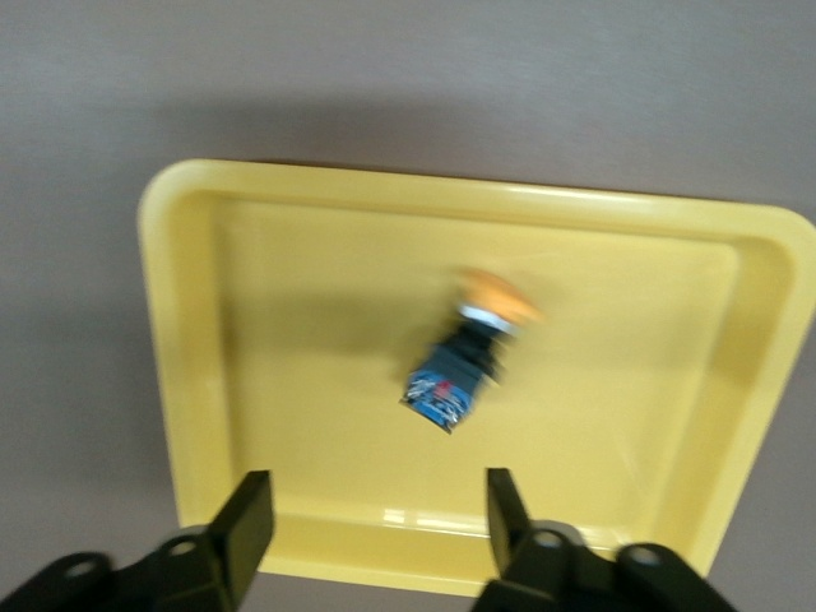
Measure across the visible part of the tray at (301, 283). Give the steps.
Actual size: about 33.3 cm
Opposite edges: (159, 361), (772, 412)
Apparent size = sqrt((772 - 159)^2 + (412 - 361)^2) = 615 px
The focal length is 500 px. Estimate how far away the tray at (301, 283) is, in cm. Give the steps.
Distance = focal length * actual size / apparent size = 500 * 33.3 / 615 = 27.1 cm
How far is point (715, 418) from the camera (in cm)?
27.7
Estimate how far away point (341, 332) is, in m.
0.287
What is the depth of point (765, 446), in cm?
29.4
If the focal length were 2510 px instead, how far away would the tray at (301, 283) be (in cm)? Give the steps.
Distance = focal length * actual size / apparent size = 2510 * 33.3 / 615 = 135.9 cm
